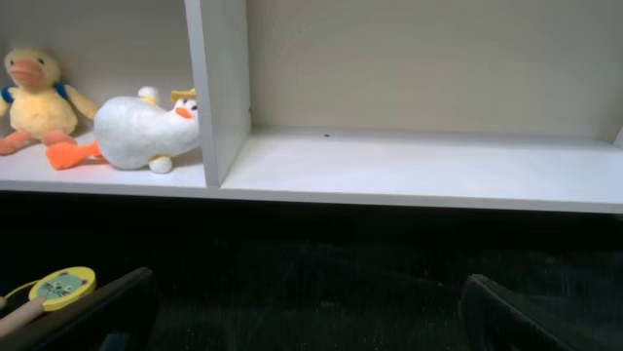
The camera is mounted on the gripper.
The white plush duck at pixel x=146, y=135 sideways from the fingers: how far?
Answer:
0.170 meters left.
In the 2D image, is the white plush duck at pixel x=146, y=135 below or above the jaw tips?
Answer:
Above.
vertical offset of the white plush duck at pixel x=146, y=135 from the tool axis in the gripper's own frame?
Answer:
0.040 meters down.
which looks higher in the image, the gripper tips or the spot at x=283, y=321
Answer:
The gripper tips.
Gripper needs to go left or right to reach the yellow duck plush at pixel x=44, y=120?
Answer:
Left.
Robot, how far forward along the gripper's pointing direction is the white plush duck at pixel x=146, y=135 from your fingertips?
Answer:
Approx. 0.228 meters.
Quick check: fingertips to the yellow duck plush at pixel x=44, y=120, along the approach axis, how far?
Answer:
Approx. 0.288 meters.
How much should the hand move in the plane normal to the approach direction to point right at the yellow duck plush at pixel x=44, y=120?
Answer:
0.324 meters left; 0.045 meters down.
